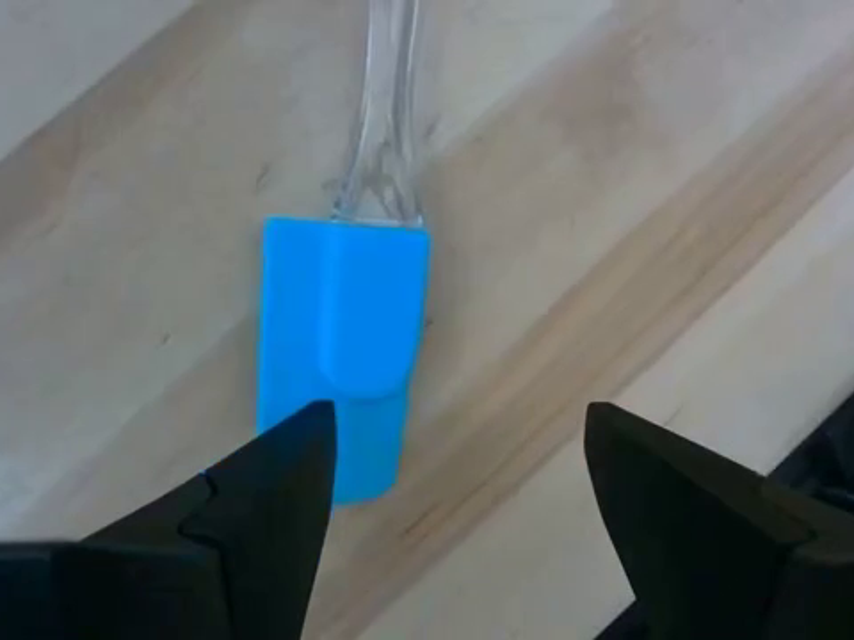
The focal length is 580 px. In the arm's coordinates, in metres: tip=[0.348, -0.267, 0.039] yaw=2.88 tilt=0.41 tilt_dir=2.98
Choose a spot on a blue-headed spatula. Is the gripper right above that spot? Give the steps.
Blue-headed spatula: at (342, 347)
Spot straight below the gripper: (421, 387)
Error right in the picture: about -0.019 m
Error up in the picture: about 0.014 m
Picture right, in the arm's axes = (cos(yaw), sin(yaw)) = (cos(2.88), sin(2.88)) = (-0.966, 0.259)
Picture up, in the arm's axes = (-sin(yaw), cos(yaw)) = (-0.259, -0.966)
Move = error right * picture right + error up * picture up = -0.019 * (-0.966, 0.259) + 0.014 * (-0.259, -0.966) = (0.015, -0.018) m
Target = tip + move = (0.348, -0.267) + (0.015, -0.018) = (0.363, -0.285) m
Distance to move = sqrt(0.015^2 + (-0.018)^2) = 0.023 m
Lined up (within 0.02 m)? 0.023 >= 0.02, so no
